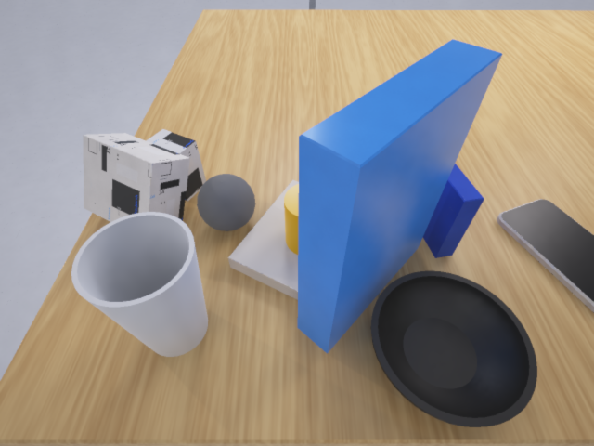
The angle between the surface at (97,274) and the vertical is 6°.
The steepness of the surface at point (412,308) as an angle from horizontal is 33°.
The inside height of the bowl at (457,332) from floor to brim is 25mm.
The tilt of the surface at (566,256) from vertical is 90°.
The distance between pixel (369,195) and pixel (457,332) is 184mm.
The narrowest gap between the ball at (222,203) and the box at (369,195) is 103mm.
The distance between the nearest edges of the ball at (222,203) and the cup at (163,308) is 63mm.
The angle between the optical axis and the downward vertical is 42°.
